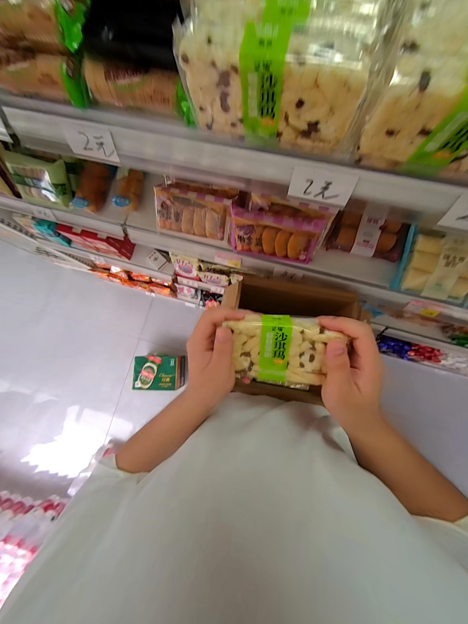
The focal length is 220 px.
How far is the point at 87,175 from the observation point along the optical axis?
550 mm

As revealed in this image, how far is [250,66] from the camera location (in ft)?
0.562

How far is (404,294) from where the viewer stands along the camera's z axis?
474 mm

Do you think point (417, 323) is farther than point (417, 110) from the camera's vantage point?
Yes

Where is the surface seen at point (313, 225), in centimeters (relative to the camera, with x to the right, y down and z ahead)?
(15.6, -17.1, 43.8)

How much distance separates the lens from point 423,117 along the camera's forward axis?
0.173 meters

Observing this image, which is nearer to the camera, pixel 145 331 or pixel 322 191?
pixel 322 191

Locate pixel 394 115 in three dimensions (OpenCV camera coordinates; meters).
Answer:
(0.127, -0.155, 0.176)

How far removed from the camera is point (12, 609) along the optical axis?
0.169 m

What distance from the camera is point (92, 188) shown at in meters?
0.561

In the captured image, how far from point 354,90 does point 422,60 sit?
4.4 centimetres

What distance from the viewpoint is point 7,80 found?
0.814ft

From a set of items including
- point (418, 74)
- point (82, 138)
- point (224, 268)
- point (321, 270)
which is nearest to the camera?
point (418, 74)

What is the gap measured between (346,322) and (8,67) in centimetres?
45.9

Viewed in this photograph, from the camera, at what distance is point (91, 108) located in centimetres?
25.2

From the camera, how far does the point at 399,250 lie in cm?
48.3

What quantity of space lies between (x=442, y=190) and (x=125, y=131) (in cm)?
36.2

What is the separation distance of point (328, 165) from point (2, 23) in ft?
1.162

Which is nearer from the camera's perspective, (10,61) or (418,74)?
(418,74)

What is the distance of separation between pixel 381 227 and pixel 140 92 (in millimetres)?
478

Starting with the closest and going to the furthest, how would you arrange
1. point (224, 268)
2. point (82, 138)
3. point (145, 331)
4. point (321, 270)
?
point (82, 138), point (321, 270), point (224, 268), point (145, 331)

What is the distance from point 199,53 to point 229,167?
86 millimetres

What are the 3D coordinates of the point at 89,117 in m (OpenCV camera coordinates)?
(-0.167, -0.225, 0.258)
